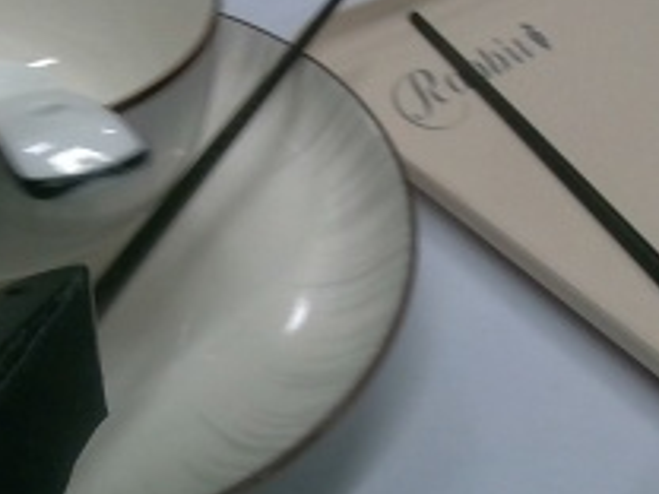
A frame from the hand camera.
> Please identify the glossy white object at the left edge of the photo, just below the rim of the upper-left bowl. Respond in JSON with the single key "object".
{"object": "spoon"}
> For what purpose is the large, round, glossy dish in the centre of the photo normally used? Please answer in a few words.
Serving or holding food
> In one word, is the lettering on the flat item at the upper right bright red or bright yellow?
Grey
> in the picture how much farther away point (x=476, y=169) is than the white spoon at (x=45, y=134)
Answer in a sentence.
The depth gap between the white spoon at (x=45, y=134) and the farther point (x=476, y=169) is 14.5 centimeters.
